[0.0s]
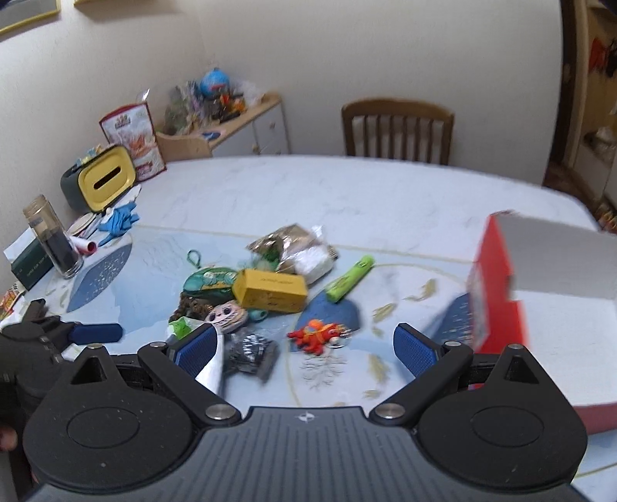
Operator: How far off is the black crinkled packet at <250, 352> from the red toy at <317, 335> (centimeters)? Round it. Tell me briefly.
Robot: Close to 7 cm.
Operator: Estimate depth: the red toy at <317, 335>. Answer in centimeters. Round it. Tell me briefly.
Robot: Around 29 cm.
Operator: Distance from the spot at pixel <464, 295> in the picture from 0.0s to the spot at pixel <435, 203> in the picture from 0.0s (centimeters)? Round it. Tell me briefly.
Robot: roughly 21 cm
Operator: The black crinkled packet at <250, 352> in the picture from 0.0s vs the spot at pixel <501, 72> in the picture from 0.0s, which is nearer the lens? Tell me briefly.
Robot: I'd say the black crinkled packet at <250, 352> in the picture from 0.0s.
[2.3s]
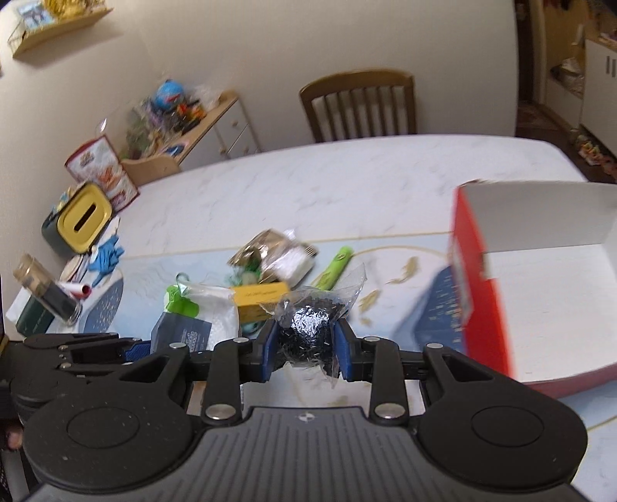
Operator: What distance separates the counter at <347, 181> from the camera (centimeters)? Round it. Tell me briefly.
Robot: Depth: 50 cm.
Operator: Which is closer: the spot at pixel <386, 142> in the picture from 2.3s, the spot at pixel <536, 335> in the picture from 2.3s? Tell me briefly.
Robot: The spot at pixel <536, 335> in the picture from 2.3s, I think.
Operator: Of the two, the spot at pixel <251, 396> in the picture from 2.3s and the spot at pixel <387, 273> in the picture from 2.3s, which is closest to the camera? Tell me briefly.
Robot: The spot at pixel <251, 396> in the picture from 2.3s.
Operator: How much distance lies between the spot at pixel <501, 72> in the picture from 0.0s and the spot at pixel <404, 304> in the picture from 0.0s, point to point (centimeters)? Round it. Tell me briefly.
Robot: My estimate is 116 cm.
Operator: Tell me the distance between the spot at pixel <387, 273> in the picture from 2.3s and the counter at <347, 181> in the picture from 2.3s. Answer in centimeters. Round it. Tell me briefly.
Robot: Best guess: 22 cm.
